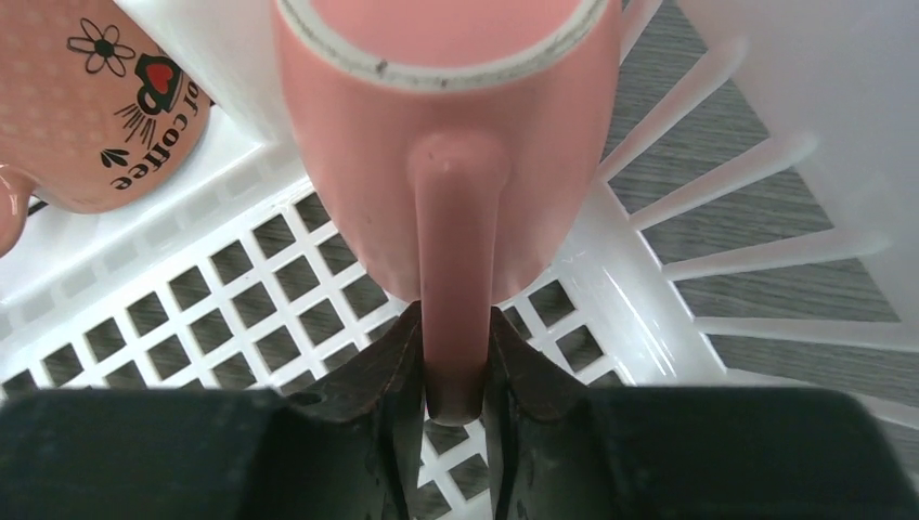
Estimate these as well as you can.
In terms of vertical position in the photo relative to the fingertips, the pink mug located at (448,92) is further up.
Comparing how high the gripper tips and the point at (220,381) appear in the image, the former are higher.
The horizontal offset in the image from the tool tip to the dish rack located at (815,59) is 0.059 m to the right.
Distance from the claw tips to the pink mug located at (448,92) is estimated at 0.087 m.
